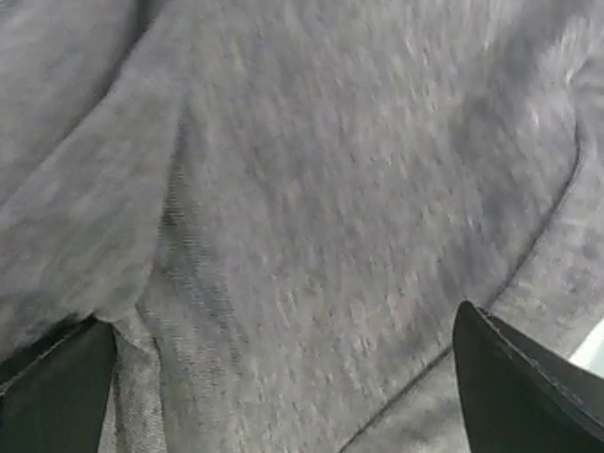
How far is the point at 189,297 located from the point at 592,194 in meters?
0.107

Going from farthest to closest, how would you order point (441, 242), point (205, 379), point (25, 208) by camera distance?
point (441, 242), point (205, 379), point (25, 208)

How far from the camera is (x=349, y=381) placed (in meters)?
0.160

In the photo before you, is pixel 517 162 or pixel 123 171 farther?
pixel 517 162

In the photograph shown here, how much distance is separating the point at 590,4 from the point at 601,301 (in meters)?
0.076

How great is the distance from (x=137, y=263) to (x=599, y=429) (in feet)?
0.285

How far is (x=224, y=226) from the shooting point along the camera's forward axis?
5.67 inches

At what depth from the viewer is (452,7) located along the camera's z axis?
15.9 centimetres

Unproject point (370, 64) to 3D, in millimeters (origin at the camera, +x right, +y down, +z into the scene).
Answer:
(15, -35, 154)

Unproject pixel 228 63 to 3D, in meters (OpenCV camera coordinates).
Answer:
(-0.015, -0.033, 0.142)

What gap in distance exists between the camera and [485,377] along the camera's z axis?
12.7cm

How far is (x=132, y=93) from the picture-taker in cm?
12.7

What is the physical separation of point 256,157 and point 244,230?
0.015 m

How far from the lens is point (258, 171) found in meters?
0.147

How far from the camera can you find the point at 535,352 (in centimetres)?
11.5

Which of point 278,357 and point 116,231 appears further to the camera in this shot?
point 278,357

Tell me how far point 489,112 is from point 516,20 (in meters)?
0.023

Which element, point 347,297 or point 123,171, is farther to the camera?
point 347,297

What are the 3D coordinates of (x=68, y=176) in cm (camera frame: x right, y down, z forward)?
(-4.1, -0.9, 12.2)

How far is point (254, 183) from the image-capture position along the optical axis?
0.147m

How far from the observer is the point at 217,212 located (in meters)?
0.143

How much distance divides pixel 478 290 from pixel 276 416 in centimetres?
5.8

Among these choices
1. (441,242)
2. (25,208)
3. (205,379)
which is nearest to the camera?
(25,208)
